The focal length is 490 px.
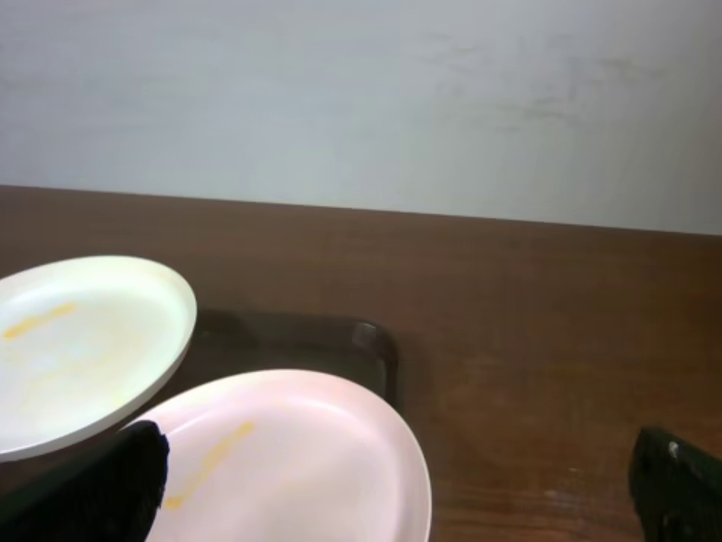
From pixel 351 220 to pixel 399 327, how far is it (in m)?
0.223

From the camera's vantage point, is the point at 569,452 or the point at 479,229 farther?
the point at 479,229

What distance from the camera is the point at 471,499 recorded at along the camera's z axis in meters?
0.271

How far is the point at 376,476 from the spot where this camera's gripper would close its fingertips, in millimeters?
197

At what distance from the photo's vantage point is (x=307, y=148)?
0.609m

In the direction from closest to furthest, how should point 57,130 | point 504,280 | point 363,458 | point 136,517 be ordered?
point 136,517, point 363,458, point 504,280, point 57,130

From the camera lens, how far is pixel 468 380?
35.6 cm

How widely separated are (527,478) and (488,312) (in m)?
0.174

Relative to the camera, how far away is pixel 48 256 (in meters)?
0.514

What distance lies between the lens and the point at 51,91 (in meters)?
0.622

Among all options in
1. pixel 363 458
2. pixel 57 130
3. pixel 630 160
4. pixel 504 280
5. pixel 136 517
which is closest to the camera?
pixel 136 517

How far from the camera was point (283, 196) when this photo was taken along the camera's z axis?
64.6cm

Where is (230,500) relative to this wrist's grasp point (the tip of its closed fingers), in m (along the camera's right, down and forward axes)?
(-0.076, 0.088, 0.171)

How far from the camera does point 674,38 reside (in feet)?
1.607

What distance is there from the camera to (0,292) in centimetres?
39.6

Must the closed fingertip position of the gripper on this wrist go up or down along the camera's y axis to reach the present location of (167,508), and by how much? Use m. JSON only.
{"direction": "down", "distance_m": 0.090}

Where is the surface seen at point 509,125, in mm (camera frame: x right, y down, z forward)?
(174, -170, 559)

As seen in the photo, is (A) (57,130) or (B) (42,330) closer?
(B) (42,330)

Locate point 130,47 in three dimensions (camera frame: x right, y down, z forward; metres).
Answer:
(-0.267, -0.260, 0.582)

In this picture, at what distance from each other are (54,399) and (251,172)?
0.374 meters

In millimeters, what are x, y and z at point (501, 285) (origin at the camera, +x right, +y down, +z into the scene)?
(139, 14, 472)

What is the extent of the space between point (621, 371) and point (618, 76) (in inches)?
13.38

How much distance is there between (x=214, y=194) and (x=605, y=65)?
0.499 meters

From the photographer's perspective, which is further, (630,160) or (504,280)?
(630,160)

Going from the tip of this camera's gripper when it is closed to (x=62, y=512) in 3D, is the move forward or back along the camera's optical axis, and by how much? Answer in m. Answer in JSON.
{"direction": "back", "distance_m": 0.024}

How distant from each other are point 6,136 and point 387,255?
0.530m

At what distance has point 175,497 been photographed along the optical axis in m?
0.268
